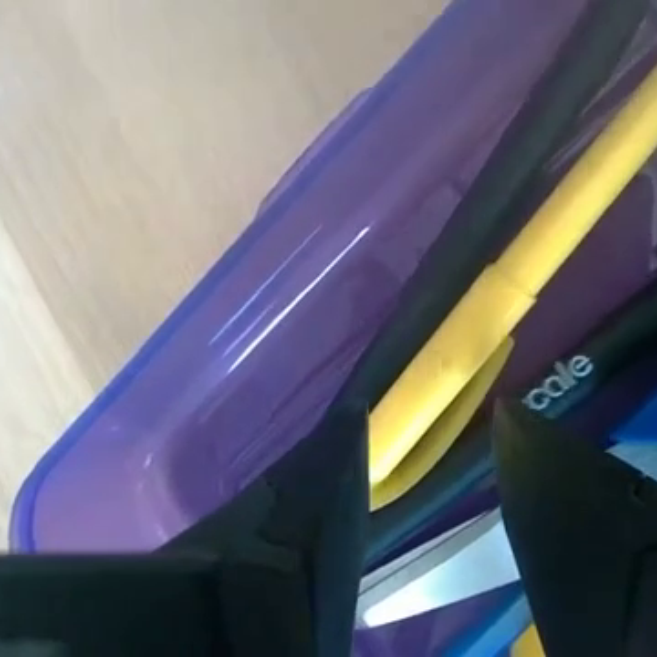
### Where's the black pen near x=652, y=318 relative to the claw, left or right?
Right.

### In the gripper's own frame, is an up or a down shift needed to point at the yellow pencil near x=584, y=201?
Up.

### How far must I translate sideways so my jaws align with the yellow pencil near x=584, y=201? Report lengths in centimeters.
Right by 2.5 centimeters.

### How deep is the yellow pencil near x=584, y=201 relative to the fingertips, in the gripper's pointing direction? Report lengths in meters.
Approx. 0.014 meters.

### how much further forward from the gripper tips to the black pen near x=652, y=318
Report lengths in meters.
Approx. 0.006 meters.

